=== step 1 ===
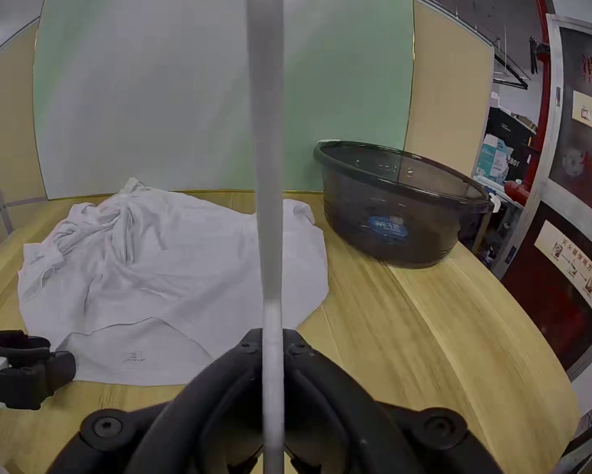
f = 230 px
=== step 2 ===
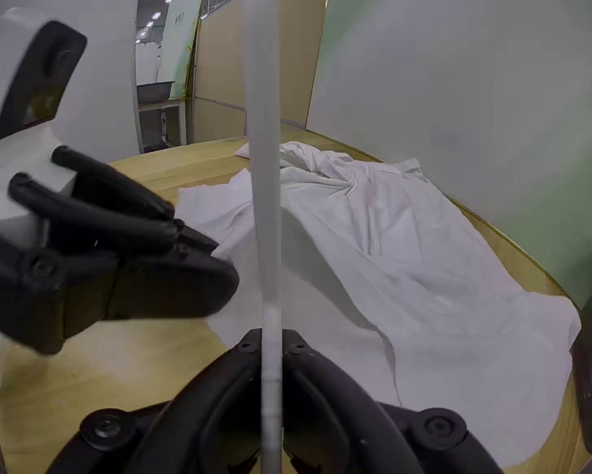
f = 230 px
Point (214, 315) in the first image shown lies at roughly 255mm from the camera.
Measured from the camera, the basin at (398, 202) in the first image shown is 304mm away.
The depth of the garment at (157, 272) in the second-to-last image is 295mm.
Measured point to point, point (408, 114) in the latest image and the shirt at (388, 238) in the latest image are 387mm apart.
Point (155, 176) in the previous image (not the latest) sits 525mm from the camera.
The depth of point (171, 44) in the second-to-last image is 366mm.
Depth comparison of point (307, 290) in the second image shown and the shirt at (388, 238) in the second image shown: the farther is the shirt at (388, 238) in the second image shown.
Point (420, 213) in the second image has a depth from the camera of 351mm.
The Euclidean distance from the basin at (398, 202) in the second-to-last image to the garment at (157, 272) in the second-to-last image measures 360mm.
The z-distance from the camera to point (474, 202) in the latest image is 418mm.
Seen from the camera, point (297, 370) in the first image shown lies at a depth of 76mm.
